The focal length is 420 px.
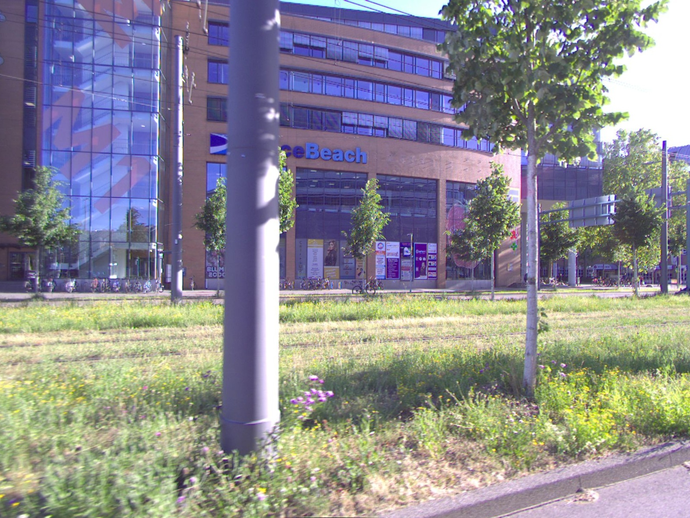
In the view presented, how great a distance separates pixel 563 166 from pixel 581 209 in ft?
117

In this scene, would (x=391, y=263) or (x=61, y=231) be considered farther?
(x=391, y=263)

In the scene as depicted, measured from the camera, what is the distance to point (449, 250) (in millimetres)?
34855

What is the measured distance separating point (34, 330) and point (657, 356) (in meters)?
13.0

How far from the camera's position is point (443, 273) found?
42.5 m

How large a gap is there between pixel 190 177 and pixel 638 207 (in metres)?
32.0

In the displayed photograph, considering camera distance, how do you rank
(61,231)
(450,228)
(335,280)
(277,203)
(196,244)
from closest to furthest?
(277,203) < (61,231) < (196,244) < (335,280) < (450,228)

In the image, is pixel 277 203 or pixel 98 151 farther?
pixel 98 151

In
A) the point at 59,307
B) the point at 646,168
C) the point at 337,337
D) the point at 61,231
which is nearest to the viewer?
the point at 337,337

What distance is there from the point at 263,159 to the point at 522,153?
3.77 m

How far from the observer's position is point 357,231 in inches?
1187

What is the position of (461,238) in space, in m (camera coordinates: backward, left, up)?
(-35.02, -9.52, 1.56)

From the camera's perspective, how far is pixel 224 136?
2.78 meters

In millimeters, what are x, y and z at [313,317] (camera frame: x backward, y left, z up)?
(-13452, 1005, -1804)

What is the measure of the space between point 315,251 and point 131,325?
27.2 metres

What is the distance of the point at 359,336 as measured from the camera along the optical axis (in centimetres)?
988

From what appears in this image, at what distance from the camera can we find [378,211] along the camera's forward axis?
3003 centimetres

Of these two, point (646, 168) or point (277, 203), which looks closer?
point (277, 203)

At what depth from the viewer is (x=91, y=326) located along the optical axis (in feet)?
36.1

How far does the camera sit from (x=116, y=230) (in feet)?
107

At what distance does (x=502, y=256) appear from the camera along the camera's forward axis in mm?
45852

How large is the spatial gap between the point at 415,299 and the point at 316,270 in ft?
76.4

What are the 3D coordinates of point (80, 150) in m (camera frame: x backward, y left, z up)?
(-30.56, 19.29, 7.57)
